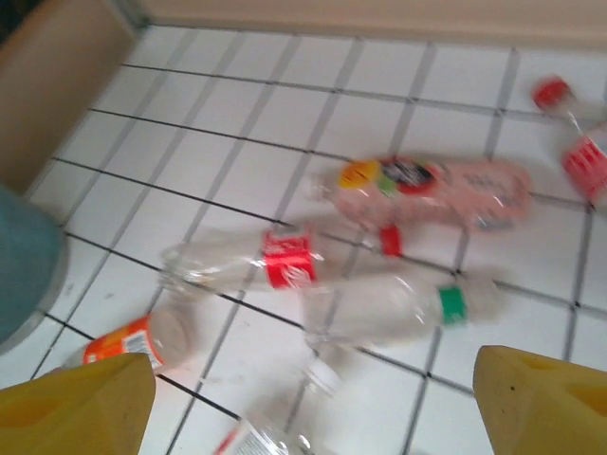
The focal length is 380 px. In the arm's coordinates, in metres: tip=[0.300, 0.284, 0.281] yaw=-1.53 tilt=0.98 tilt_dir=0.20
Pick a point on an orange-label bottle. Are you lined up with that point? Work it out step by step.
Orange-label bottle: at (123, 343)
Spot straight below the gripper: (385, 415)
Gap right in the picture ≈ -0.226 m
Gap up in the picture ≈ 0.061 m
Picture right, in the arm's axes = (cos(yaw), sin(yaw)) = (cos(-1.53), sin(-1.53)) = (0.041, -0.999)
Picture up, in the arm's axes = (-sin(yaw), cos(yaw)) = (0.999, 0.041)
Move = gap right × picture right + gap up × picture up = -0.226 × (0.041, -0.999) + 0.061 × (0.999, 0.041) = (0.052, 0.228) m
Goal = tip + move = (0.300, 0.284) + (0.052, 0.228) = (0.352, 0.512) m
Distance to move = √(0.052² + 0.228²) = 0.234 m
Lined up (within 0.02 m)? 0.234 ≥ 0.02, so no
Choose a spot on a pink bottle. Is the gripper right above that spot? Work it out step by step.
Pink bottle: at (432, 186)
Spot straight below the gripper: (385, 415)
Gap right in the picture ≈ 0.067 m
Gap up in the picture ≈ 0.183 m
Picture right, in the arm's axes = (cos(yaw), sin(yaw)) = (cos(-1.53), sin(-1.53)) = (0.041, -0.999)
Picture up, in the arm's axes = (-sin(yaw), cos(yaw)) = (0.999, 0.041)
Move = gap right × picture right + gap up × picture up = 0.067 × (0.041, -0.999) + 0.183 × (0.999, 0.041) = (0.186, -0.059) m
Goal = tip + move = (0.300, 0.284) + (0.186, -0.059) = (0.486, 0.225) m
Distance to move = √(0.186² + (-0.059)²) = 0.195 m
Lined up (within 0.02 m)? 0.195 ≥ 0.02, so no
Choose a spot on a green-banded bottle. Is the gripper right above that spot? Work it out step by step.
Green-banded bottle: at (398, 305)
Spot straight below the gripper: (385, 415)
Gap right in the picture ≈ 0.024 m
Gap up in the picture ≈ 0.086 m
Picture right, in the arm's axes = (cos(yaw), sin(yaw)) = (cos(-1.53), sin(-1.53)) = (0.041, -0.999)
Picture up, in the arm's axes = (-sin(yaw), cos(yaw)) = (0.999, 0.041)
Move = gap right × picture right + gap up × picture up = 0.024 × (0.041, -0.999) + 0.086 × (0.999, 0.041) = (0.087, -0.020) m
Goal = tip + move = (0.300, 0.284) + (0.087, -0.020) = (0.387, 0.264) m
Distance to move = √(0.087² + (-0.020)²) = 0.089 m
Lined up (within 0.02 m)? 0.089 ≥ 0.02, so no
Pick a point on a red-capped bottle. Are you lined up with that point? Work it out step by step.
Red-capped bottle: at (580, 142)
Spot straight below the gripper: (385, 415)
Gap right in the picture ≈ 0.199 m
Gap up in the picture ≈ 0.210 m
Picture right, in the arm's axes = (cos(yaw), sin(yaw)) = (cos(-1.53), sin(-1.53)) = (0.041, -0.999)
Picture up, in the arm's axes = (-sin(yaw), cos(yaw)) = (0.999, 0.041)
Move = gap right × picture right + gap up × picture up = 0.199 × (0.041, -0.999) + 0.210 × (0.999, 0.041) = (0.218, -0.190) m
Goal = tip + move = (0.300, 0.284) + (0.218, -0.190) = (0.518, 0.094) m
Distance to move = √(0.218² + (-0.190)²) = 0.289 m
Lined up (within 0.02 m)? 0.289 ≥ 0.02, so no
